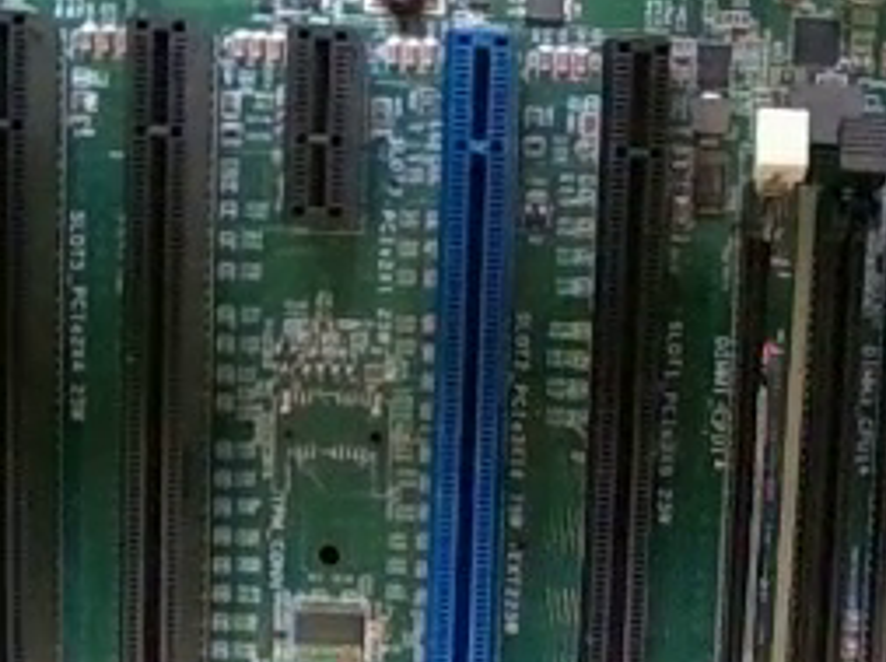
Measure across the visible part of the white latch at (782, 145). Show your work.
Physical size: about 1.1 cm
Endpoints: (782, 106), (782, 194)
Size in pixels = 194 - 106 = 88 px
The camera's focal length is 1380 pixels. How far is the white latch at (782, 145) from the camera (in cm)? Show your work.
Distance from the camera = focal length * physical size / size in pixels = 1380 * 1.1 / 88 = 17.3 cm
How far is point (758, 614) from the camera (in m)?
0.192
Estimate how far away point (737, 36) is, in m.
0.186
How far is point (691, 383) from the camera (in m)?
0.190
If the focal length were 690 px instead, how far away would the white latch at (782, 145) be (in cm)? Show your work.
Distance from the camera = focal length * physical size / size in pixels = 690 * 1.1 / 88 = 8.6 cm
